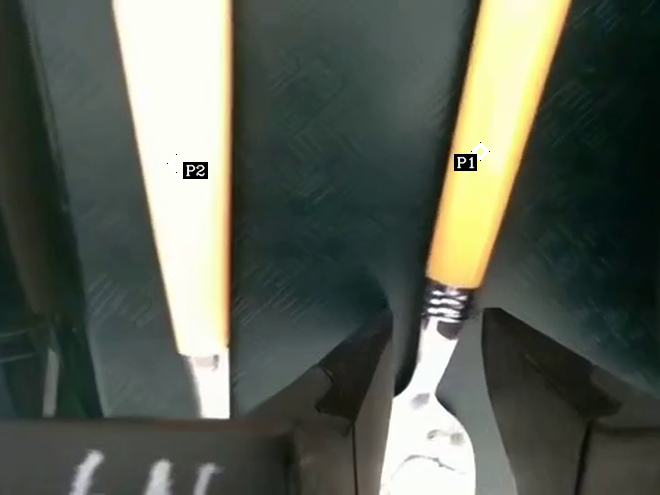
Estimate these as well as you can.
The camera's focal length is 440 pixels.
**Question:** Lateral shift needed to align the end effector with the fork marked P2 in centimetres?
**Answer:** 5.0 cm to the left.

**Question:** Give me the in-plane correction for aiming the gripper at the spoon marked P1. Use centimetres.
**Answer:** 0.7 cm to the right; 4.3 cm up.

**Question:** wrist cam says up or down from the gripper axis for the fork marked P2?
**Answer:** Up.

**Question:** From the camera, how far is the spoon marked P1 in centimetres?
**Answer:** About 8.6 cm.

